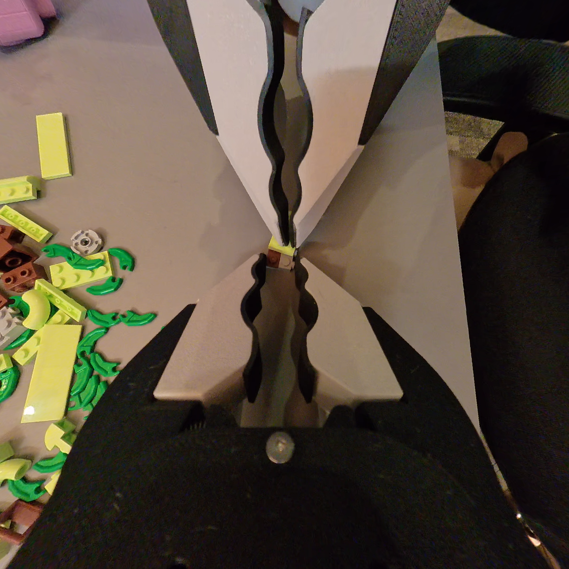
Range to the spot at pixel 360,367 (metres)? 0.071 m
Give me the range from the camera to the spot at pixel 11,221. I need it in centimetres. 14.1 cm
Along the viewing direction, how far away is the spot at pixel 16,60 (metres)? 0.171 m
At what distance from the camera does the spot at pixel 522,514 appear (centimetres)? 13.1 cm
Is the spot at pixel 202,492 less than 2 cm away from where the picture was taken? No
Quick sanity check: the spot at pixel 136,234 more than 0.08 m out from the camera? Yes
